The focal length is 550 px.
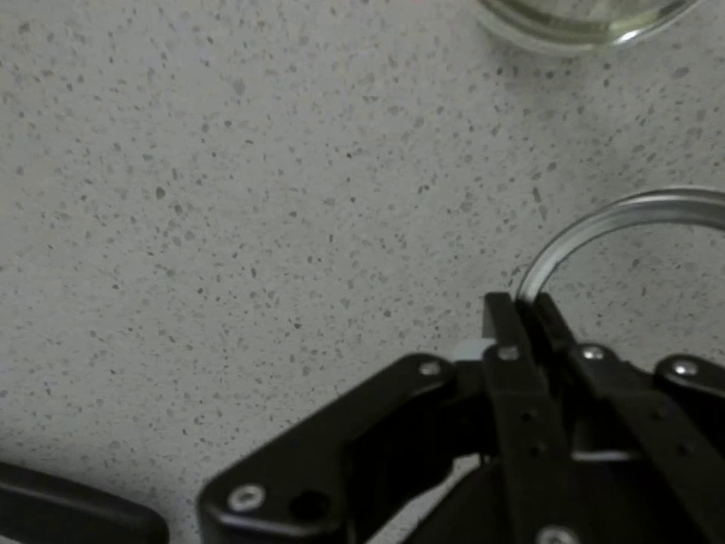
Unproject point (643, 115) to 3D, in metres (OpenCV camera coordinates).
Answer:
(0.105, -0.058, 0.199)

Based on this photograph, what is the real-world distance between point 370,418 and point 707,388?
0.068m

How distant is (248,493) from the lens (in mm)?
87

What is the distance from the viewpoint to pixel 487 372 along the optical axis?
4.65 inches

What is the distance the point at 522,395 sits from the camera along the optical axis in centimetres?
10.1

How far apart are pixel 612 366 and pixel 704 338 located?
127 mm

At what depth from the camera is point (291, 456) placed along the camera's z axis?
0.095 metres

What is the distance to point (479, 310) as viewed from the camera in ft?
0.734

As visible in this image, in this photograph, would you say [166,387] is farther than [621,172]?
Yes

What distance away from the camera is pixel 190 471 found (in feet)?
0.847

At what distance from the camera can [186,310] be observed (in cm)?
24.1

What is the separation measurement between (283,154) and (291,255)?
4.0 cm

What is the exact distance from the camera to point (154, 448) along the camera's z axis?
0.258 meters

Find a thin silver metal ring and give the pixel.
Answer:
(683, 205)

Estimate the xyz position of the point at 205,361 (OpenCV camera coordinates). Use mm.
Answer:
(-67, 38, 245)

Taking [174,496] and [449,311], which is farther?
[174,496]

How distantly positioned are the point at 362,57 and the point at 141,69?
0.277ft
